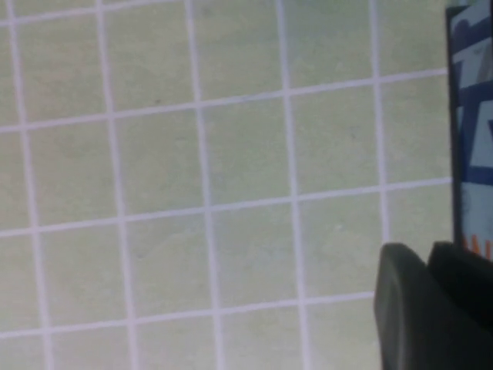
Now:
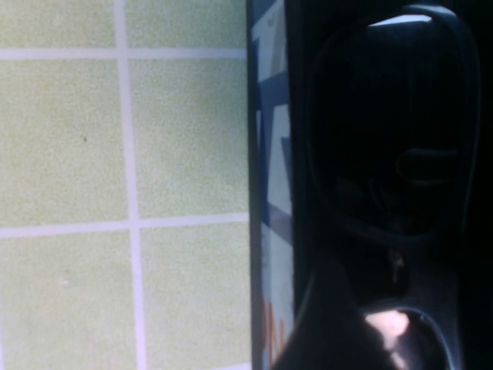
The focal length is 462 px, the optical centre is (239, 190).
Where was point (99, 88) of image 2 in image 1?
[359, 103]
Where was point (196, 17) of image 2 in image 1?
[418, 51]
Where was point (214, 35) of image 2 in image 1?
[430, 61]
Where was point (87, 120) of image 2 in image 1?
[353, 124]
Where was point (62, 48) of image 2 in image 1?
[337, 82]
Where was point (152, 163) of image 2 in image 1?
[393, 147]
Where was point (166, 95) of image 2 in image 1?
[401, 102]
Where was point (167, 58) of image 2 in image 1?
[400, 80]
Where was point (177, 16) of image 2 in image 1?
[406, 52]
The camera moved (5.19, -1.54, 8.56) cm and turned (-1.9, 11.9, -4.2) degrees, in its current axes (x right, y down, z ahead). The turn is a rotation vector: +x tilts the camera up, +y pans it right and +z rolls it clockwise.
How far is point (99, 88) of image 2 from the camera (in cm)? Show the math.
Same point in image 1: (359, 103)
Lens distortion: small
With the camera's turn undone = (359, 103) rotated by (1.9, -11.9, 4.2) degrees = (267, 95)
Shift in x = 267 - 99 = 168 px
Pixels from centre = 267 - 239 = 28 px
Depth = (focal length × move right - pixels from centre × move ahead) / shift = (462 × 5.19 - 28 × 8.56) / 168 = (2397.78 - 239.68) / 168 = 2158.1 / 168 = 12.8 cm
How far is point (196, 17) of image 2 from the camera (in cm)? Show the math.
Same point in image 1: (418, 51)
Lens distortion: small
With the camera's turn undone = (418, 51) rotated by (1.9, -11.9, 4.2) degrees = (325, 52)
Shift in x = 325 - 196 = 129 px
Pixels from centre = 325 - 239 = 86 px
Depth = (focal length × move right - pixels from centre × move ahead) / shift = (462 × 5.19 - 86 × 8.56) / 129 = (2397.78 - 736.16) / 129 = 1661.62 / 129 = 12.9 cm
